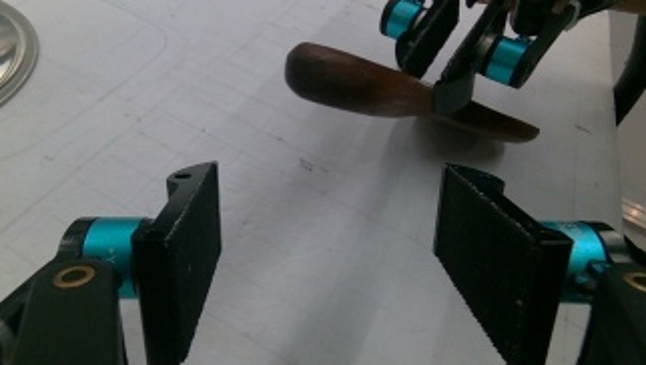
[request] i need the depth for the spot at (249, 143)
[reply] approximately 22.3 centimetres
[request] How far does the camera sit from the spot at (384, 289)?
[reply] approximately 18.7 centimetres
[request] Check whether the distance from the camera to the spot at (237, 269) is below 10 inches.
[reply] yes
